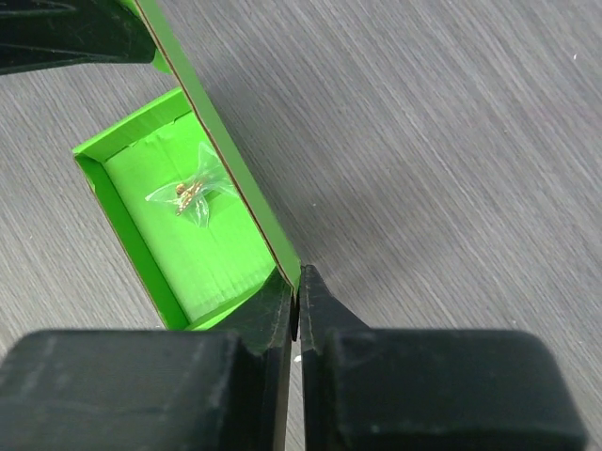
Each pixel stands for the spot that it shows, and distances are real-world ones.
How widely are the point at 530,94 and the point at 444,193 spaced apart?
81mm

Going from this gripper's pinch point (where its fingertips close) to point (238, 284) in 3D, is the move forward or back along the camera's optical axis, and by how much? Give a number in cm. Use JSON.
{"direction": "forward", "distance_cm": 8.0}

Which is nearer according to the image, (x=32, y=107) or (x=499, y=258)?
(x=499, y=258)

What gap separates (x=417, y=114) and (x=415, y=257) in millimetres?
89

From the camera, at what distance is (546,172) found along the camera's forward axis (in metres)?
0.223

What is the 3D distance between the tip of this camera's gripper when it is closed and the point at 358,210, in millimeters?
92

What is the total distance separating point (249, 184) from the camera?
128 mm

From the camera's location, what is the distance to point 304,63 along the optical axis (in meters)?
0.233

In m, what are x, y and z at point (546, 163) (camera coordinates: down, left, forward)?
(-0.037, -0.149, 0.223)

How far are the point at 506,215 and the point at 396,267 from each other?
7.4 centimetres

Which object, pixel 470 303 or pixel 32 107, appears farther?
pixel 32 107

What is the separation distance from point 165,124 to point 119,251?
0.087 metres

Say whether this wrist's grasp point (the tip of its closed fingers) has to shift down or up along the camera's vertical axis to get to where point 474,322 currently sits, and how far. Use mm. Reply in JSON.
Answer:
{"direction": "down", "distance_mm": 41}

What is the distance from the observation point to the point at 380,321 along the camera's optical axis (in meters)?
0.226

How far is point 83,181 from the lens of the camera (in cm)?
23.9

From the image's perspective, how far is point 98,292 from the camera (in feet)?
0.775

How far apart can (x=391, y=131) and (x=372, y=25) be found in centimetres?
6.9

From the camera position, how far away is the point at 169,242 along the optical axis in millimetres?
232

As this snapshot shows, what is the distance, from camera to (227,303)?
229 mm

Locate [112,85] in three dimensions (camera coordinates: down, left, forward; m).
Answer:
(-0.092, 0.125, 0.240)

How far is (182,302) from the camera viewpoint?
0.756ft

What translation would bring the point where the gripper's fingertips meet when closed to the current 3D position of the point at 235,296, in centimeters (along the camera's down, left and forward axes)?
(2.6, 3.9, 8.0)

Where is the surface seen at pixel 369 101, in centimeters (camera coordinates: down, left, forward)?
(-7.8, -4.2, 23.0)

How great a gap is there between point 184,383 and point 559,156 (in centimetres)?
25.9
